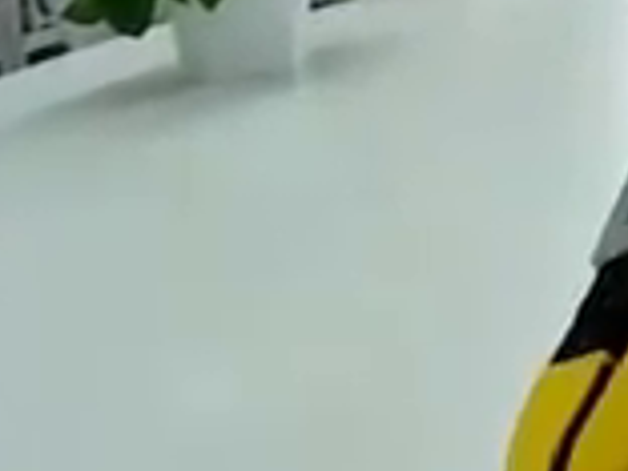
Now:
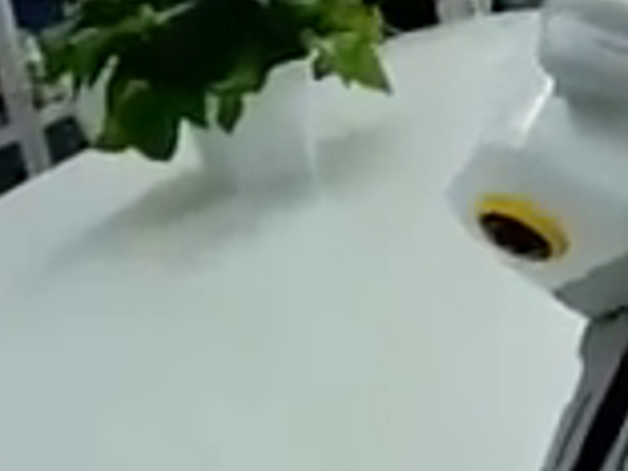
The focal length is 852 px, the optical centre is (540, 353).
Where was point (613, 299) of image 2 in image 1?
out of view
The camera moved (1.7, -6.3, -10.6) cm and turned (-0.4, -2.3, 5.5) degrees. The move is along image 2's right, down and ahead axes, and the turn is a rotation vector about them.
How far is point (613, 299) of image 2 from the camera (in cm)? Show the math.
In image 1: out of view, so can't triangulate
Estimated depth ≈ 25.7 cm
